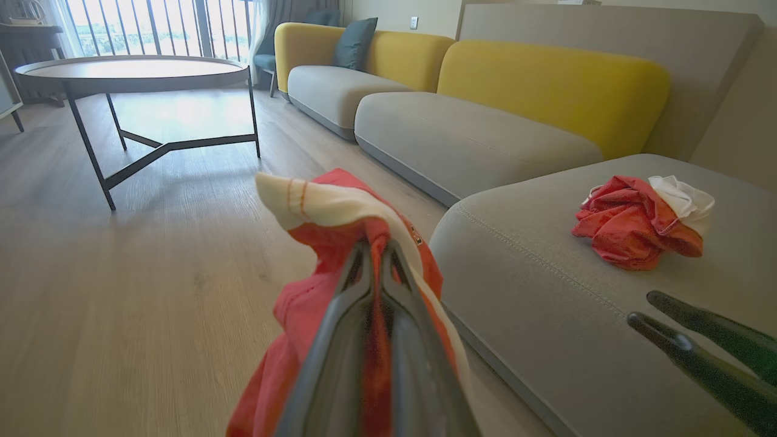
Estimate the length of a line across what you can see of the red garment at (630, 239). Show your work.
Actual size ≈ 11.4 cm
Endpoints: (608, 262), (666, 204)
Size in pixels = √((666 - 608)² + (262 - 204)²) = 82 px
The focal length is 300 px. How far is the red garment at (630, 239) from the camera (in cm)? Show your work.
Depth = focal length × actual size / size in pixels = 300 × 11.4 / 82 = 41.7 cm
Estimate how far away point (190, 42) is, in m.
2.74
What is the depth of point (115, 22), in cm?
235.4
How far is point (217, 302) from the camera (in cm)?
76.4
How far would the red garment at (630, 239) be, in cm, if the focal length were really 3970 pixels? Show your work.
Depth = focal length × actual size / size in pixels = 3970 × 11.4 / 82 = 551.9 cm
